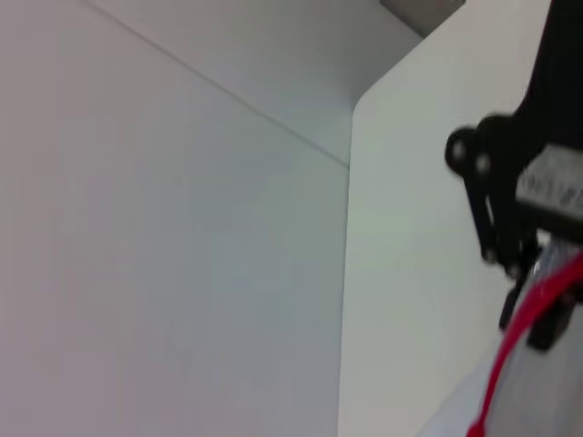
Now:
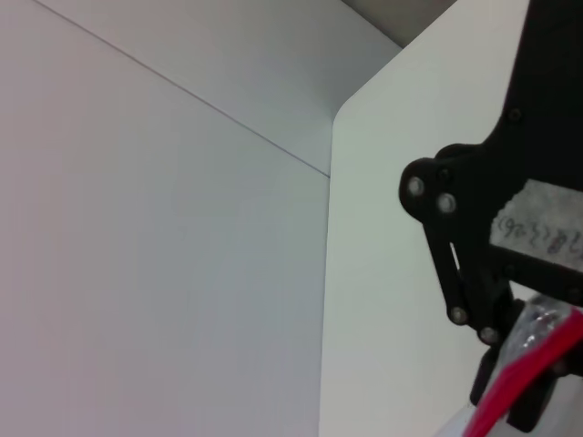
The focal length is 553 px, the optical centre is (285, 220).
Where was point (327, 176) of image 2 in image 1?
[346, 166]
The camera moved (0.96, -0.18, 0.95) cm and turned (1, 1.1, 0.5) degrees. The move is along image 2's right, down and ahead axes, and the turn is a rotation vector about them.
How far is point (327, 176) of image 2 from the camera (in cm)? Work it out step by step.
In image 1: (346, 166)
Lens distortion: small
Corrected for the turn = (346, 166) rotated by (-1, -1.1, -0.5) degrees = (335, 175)
Shift in x = 335 − 327 = 8 px, too small to triangulate
Depth ≈ 56.2 cm
